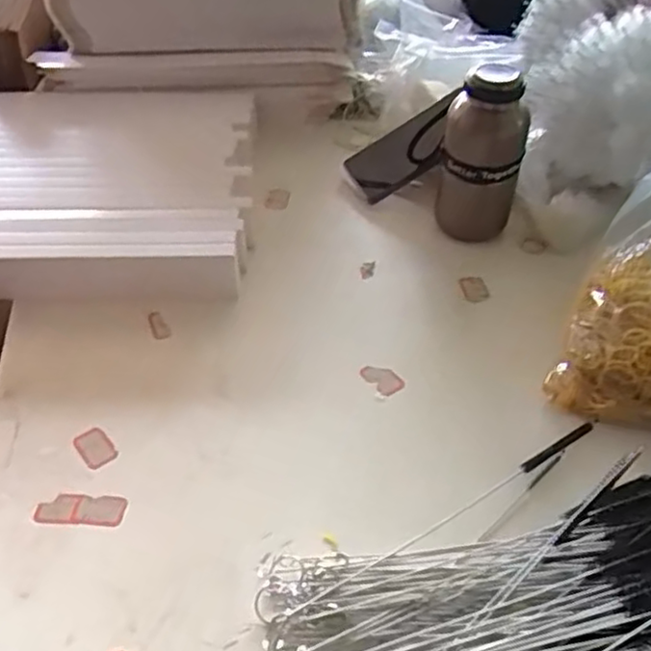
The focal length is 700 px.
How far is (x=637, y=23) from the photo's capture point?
599 millimetres

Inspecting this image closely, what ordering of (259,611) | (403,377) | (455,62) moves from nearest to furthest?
(259,611), (403,377), (455,62)

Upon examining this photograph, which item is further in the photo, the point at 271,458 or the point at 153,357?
the point at 153,357

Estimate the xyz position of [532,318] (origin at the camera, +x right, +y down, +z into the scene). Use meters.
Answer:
(0.178, -0.006, 0.599)

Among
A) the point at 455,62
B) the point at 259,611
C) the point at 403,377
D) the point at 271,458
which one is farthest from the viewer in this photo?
the point at 455,62

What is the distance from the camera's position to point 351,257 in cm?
67.8

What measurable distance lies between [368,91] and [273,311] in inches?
14.26

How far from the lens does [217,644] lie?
42.2cm

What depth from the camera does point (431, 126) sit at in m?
0.67

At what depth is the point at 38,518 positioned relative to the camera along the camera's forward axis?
0.48 meters

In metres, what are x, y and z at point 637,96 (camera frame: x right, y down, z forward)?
(0.268, -0.196, 0.596)

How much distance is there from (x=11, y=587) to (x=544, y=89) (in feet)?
2.00

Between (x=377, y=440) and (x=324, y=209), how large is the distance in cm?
31.1

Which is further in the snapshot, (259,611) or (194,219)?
(194,219)

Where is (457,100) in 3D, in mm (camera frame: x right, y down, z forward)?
(118, -201, 620)

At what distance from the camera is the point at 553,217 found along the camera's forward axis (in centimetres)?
66.0

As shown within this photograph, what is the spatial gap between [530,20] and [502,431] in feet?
1.56

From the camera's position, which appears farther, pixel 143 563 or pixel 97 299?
pixel 97 299

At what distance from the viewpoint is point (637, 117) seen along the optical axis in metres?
0.61

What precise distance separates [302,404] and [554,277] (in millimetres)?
263

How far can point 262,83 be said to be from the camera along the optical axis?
841 millimetres

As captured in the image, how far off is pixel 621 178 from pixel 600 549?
15.03 inches

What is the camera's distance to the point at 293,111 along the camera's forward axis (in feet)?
2.77
